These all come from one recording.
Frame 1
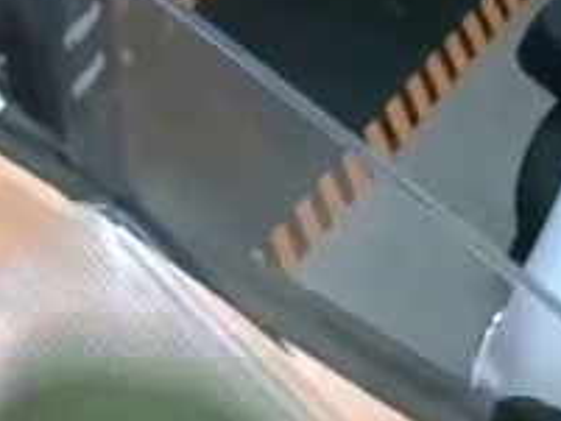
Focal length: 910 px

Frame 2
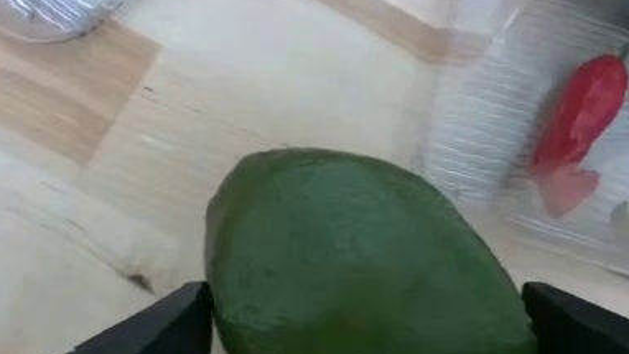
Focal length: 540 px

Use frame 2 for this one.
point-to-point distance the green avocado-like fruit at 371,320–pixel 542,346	3 centimeters
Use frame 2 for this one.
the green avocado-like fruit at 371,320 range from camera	9 centimeters
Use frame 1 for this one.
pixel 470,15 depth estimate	151 centimeters
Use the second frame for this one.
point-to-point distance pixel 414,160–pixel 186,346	8 centimeters
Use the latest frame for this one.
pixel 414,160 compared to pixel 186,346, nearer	pixel 186,346
